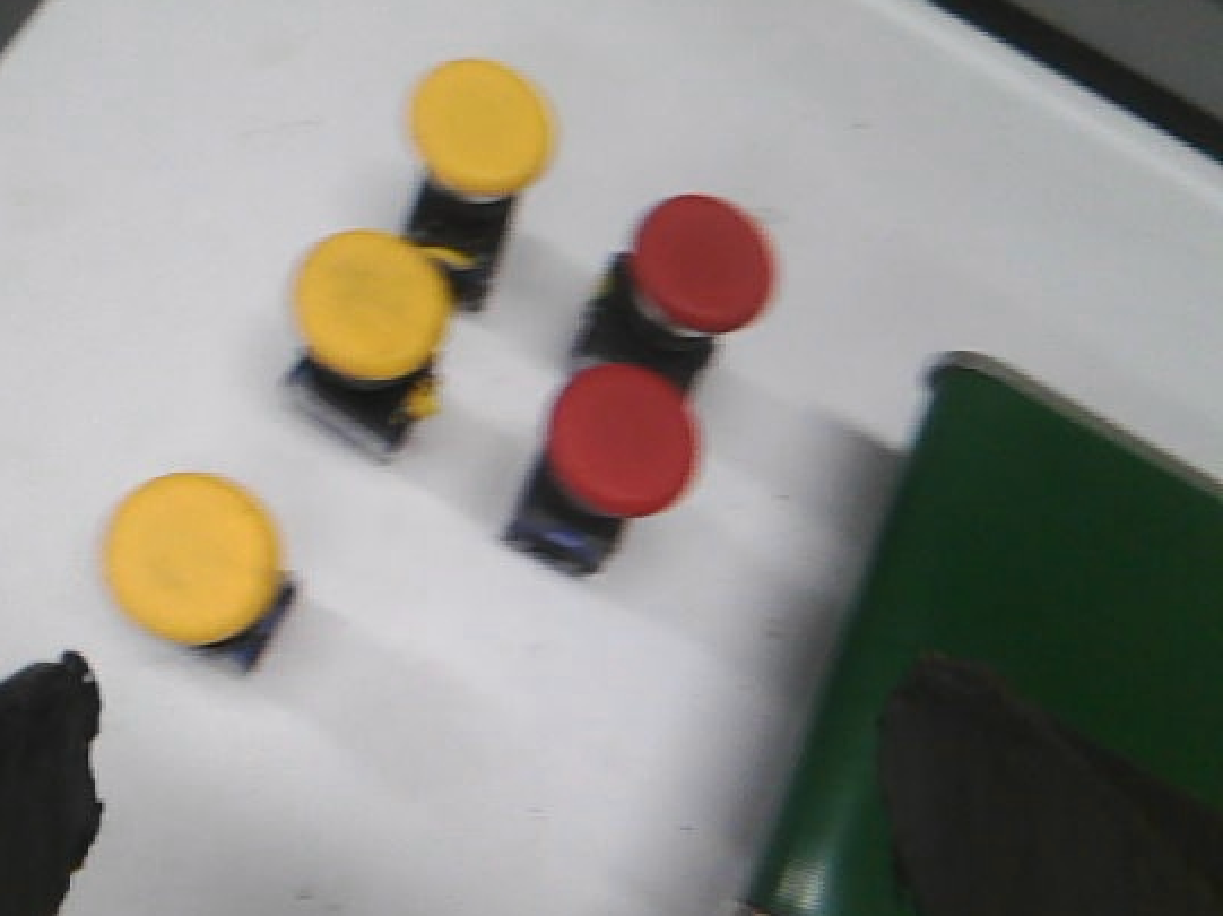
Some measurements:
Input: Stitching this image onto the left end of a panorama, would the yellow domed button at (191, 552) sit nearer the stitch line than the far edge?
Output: no
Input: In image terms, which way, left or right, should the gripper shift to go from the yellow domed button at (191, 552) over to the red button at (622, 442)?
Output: right
